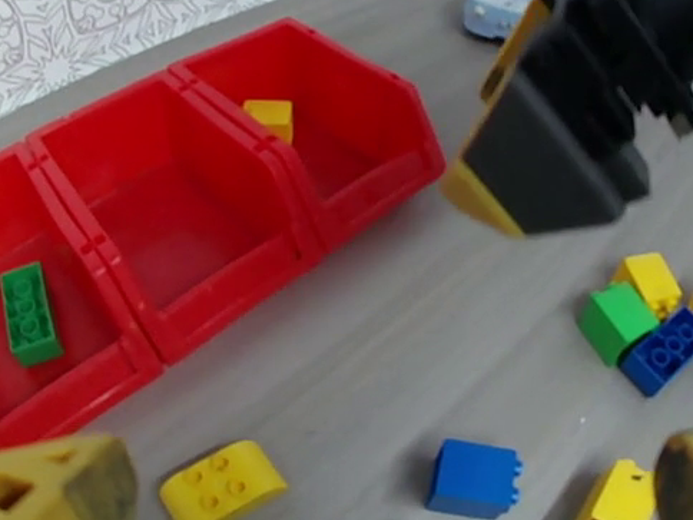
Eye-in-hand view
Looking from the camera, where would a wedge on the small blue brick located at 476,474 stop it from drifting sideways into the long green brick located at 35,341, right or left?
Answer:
left
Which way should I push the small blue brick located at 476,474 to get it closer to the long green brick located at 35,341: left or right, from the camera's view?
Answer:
left
